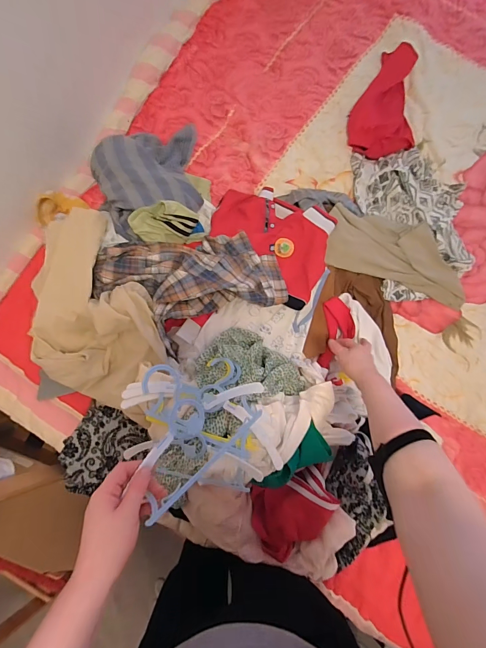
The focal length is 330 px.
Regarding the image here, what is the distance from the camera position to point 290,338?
2.595 ft

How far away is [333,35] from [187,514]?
4.329ft

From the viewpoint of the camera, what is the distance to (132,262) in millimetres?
719

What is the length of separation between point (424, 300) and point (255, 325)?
0.444 meters

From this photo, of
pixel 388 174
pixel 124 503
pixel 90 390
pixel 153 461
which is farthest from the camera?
pixel 388 174

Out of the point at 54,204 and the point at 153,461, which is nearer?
the point at 153,461

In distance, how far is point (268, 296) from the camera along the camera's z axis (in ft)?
2.463

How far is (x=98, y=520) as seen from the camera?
357 mm

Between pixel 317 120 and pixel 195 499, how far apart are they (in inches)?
39.84

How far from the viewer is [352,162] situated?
88.4 centimetres

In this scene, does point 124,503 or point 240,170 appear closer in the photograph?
point 124,503

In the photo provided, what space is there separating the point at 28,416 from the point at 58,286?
1.111 ft

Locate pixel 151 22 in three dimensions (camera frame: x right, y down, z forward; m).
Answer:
(-0.243, -0.797, 0.862)

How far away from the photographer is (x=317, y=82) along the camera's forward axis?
0.913m

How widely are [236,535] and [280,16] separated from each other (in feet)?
4.336

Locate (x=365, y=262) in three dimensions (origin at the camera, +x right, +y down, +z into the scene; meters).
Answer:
(0.317, -0.160, 0.847)

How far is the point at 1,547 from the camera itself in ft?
4.022

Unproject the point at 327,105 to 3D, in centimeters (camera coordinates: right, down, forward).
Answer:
(23.3, -60.5, 90.3)

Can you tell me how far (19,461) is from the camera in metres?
0.974

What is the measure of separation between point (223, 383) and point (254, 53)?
0.917m

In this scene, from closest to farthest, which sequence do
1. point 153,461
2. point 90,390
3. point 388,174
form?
point 153,461
point 90,390
point 388,174

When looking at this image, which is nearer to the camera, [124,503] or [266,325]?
[124,503]

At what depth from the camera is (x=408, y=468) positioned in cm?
39.9
